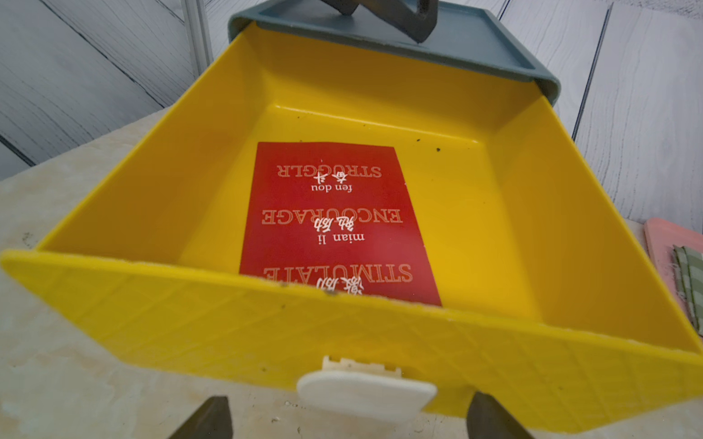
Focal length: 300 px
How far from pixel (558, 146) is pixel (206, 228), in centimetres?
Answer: 18.7 cm.
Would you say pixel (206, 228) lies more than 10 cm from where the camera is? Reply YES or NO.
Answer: YES.
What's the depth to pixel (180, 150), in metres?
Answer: 0.137 m.
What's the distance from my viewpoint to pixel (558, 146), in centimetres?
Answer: 15.9 cm.
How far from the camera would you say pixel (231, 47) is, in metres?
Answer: 0.172 m.
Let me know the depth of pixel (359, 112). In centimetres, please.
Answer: 23.4 cm.
